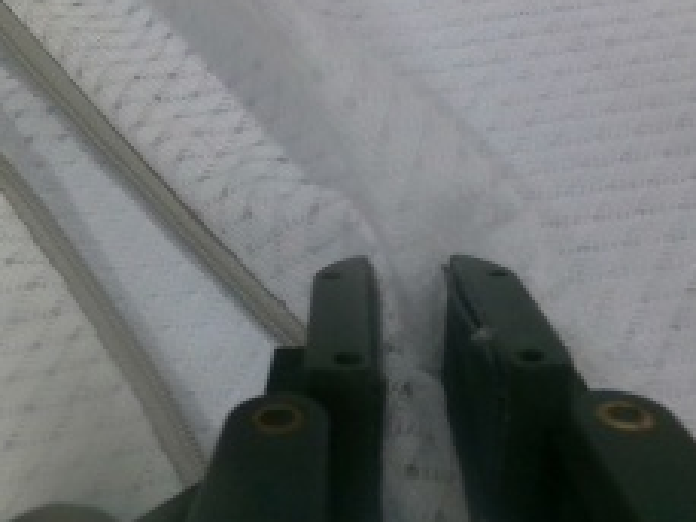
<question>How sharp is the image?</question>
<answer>Soft and slightly blurry.</answer>
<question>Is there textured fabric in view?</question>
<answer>Yes, pale textured fabric fills most of the view.</answer>
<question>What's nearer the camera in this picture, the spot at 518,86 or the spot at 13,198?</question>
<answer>The spot at 13,198</answer>
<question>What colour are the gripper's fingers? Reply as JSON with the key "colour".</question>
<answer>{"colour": "black"}</answer>
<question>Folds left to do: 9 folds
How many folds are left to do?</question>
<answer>There are 9 folds left to do.</answer>
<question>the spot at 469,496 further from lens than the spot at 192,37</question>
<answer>Nope</answer>
